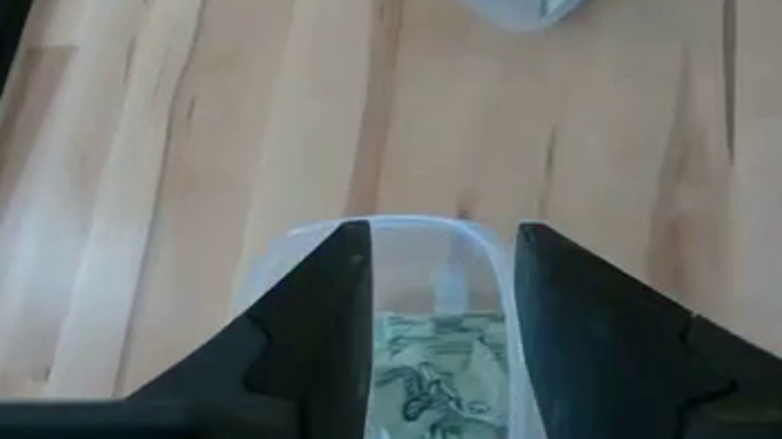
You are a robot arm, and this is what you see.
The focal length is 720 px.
What distance lies between the green-and-white packet at (439, 391) and the tips of the gripper in inches? Just the number.
4.6

